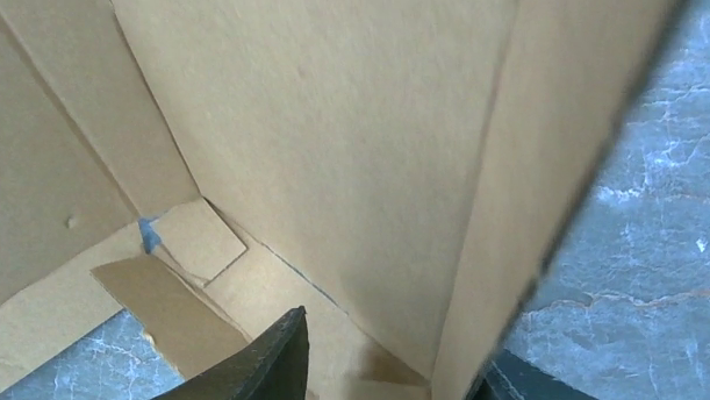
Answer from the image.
Prompt: Would the cardboard strip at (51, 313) mostly fit inside a crop of the image's left half? Format: JSON
Response: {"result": "yes"}

Prompt: Reading the camera's view from left to right, is the gripper reached before the cardboard strip? Format: JSON
Response: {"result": "no"}

